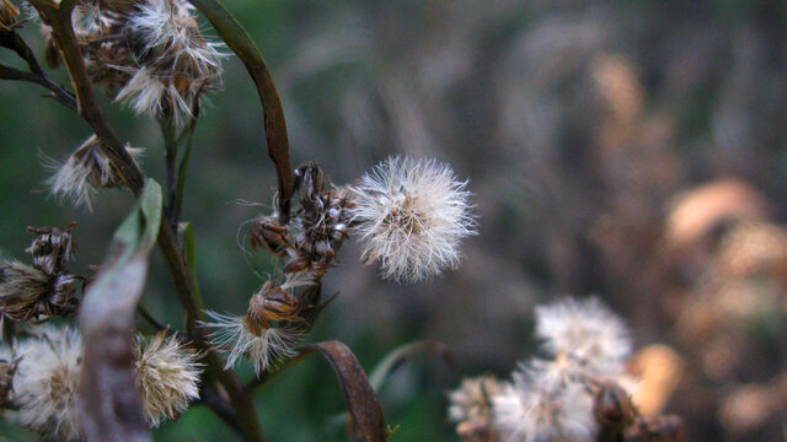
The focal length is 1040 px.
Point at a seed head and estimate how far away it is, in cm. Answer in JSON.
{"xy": [411, 217], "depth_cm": 13.4}
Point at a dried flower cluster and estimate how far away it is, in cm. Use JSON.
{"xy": [317, 231], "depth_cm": 12.7}
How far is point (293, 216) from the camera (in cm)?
13.0
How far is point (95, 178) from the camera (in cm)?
13.3
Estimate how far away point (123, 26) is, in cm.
13.2
